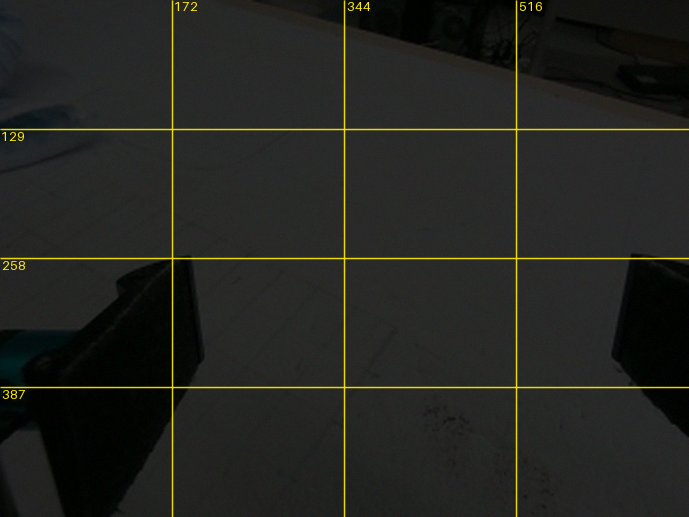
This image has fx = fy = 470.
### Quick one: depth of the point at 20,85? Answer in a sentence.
From where the picture was taken, the point at 20,85 is about 13.2 inches away.

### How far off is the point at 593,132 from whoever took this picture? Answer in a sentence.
From where the picture was taken, the point at 593,132 is about 12.3 inches away.

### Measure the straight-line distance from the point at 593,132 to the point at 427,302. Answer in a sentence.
A straight line from the point at 593,132 to the point at 427,302 would be 7.9 inches long.

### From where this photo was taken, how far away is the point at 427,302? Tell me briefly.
The depth of the point at 427,302 is 8.0 inches.

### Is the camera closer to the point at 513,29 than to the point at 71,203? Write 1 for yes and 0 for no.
0

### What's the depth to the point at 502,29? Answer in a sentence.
From the look of it, the point at 502,29 is 82.6 inches from the camera.

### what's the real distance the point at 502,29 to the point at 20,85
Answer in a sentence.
The point at 502,29 and the point at 20,85 sit about 86.7 inches from each other.

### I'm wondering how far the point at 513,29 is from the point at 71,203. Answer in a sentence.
The direct distance between the point at 71,203 and the point at 513,29 works out to 90.8 inches.

